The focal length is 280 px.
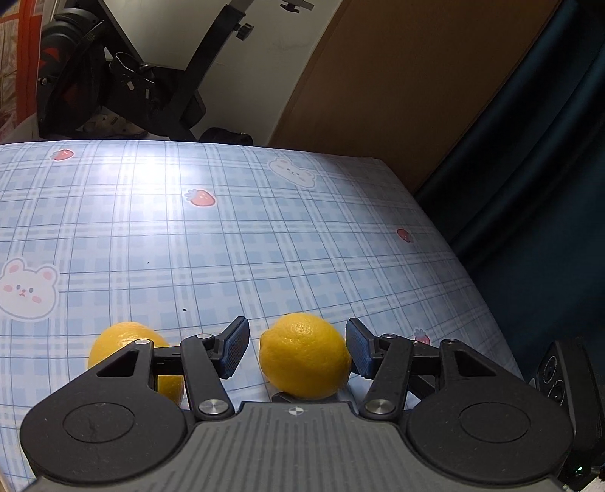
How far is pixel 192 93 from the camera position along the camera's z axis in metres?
0.698

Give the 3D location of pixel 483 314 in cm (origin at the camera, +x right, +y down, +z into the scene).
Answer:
(28.0, 8.7, 35.3)

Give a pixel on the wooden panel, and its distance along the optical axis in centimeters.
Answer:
(397, 83), 39.3 centimeters

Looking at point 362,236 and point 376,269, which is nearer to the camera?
point 376,269

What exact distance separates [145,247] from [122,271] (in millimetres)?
30

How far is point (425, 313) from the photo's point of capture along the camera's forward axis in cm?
29.8

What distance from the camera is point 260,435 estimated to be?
0.051 meters

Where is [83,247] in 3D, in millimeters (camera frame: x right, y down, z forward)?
(-172, -7, 180)

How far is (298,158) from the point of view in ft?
1.274

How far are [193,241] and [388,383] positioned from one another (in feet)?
0.667

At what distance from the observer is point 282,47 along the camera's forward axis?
824 millimetres

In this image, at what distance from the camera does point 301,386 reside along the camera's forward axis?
0.158 meters

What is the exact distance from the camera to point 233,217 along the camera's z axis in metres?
0.266

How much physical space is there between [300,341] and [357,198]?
0.266 metres

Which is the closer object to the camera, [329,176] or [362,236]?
[362,236]

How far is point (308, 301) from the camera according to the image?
0.243m

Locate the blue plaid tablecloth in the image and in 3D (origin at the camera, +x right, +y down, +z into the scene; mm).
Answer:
(227, 246), at (-61, -9, 243)

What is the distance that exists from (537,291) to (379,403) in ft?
1.488

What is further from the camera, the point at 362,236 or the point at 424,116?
the point at 424,116
